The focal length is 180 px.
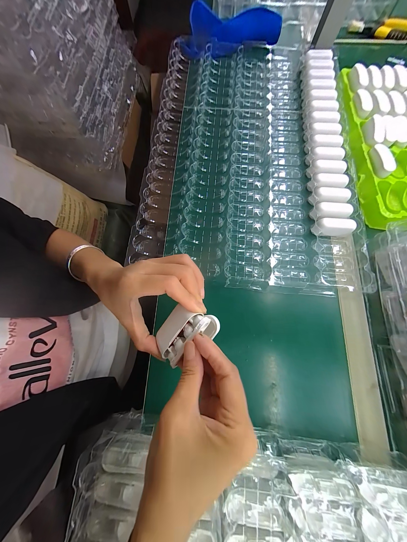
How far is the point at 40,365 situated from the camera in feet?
0.675

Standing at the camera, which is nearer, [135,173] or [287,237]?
[287,237]

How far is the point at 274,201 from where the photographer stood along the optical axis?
339 millimetres

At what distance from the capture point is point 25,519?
0.627m

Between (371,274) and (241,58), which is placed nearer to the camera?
(371,274)

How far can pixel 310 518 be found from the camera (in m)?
0.188

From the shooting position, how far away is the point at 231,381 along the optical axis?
0.459ft

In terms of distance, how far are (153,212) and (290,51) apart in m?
0.496

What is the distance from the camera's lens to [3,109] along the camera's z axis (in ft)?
1.679

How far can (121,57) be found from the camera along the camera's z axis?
76.0cm

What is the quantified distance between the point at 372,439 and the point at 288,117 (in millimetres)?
588

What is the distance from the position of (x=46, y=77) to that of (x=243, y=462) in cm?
81.4

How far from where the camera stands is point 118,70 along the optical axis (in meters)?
0.731

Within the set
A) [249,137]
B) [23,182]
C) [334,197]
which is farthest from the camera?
[23,182]

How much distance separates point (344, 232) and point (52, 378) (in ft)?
1.551

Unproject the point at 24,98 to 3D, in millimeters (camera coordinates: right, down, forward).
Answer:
(-514, -494, 509)

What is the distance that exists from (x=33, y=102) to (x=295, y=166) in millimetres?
751

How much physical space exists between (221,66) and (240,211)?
1.272ft

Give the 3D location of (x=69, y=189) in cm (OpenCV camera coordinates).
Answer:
(-53.5, -32.6, 70.9)

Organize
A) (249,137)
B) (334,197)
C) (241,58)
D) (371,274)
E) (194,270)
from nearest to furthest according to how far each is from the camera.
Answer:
(194,270), (371,274), (334,197), (249,137), (241,58)

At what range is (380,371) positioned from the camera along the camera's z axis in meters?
0.279

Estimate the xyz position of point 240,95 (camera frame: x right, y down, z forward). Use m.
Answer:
(0.082, -0.391, 0.395)

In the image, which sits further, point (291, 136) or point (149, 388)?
point (291, 136)
